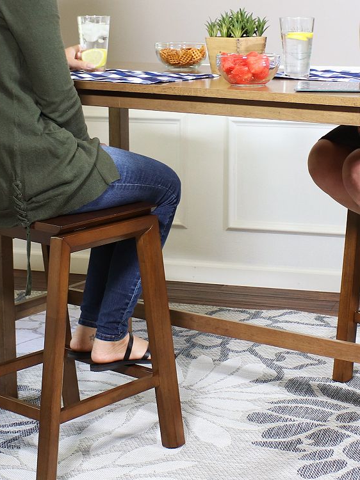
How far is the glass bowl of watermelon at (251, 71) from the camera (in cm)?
427.8
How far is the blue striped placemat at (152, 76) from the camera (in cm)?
445.9
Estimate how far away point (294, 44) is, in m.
4.42
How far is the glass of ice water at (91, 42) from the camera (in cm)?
460.0
